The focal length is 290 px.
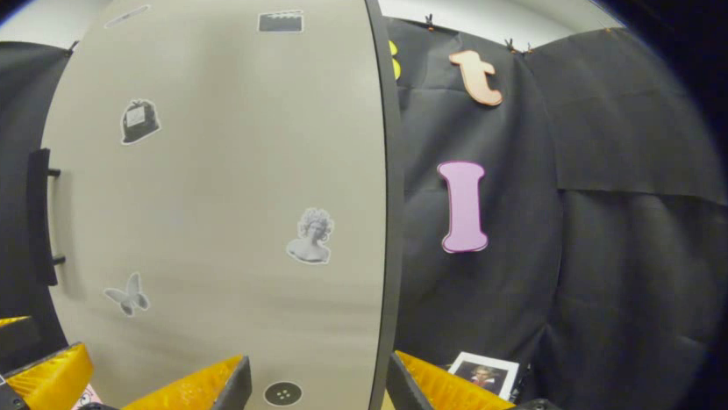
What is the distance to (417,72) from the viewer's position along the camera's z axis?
2.690 feet

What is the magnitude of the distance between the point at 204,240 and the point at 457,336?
0.860 m

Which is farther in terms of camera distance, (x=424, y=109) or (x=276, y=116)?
(x=424, y=109)

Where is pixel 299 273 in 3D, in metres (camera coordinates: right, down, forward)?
(-0.053, 0.064, 0.224)

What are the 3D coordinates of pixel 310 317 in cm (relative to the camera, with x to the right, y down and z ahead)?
(-4.6, 11.2, 22.7)

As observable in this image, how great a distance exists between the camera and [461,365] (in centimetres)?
50.2

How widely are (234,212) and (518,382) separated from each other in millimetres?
1291

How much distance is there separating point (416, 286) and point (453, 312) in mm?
169

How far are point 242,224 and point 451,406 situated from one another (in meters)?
0.200

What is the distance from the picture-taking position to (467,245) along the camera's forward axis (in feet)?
2.607

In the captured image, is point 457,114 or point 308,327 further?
point 457,114

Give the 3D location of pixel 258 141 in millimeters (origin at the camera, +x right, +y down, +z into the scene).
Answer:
(-83, -61, 214)

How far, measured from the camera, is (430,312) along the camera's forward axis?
778 mm

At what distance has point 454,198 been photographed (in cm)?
79.5

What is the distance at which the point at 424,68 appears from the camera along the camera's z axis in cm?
82.4

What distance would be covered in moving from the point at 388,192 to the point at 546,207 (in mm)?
865

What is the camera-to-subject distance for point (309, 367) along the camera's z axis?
226 mm

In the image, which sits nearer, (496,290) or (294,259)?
(294,259)

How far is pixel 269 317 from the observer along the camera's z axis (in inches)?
8.46

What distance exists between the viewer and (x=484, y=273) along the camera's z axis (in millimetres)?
805

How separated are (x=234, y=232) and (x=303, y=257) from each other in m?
0.062
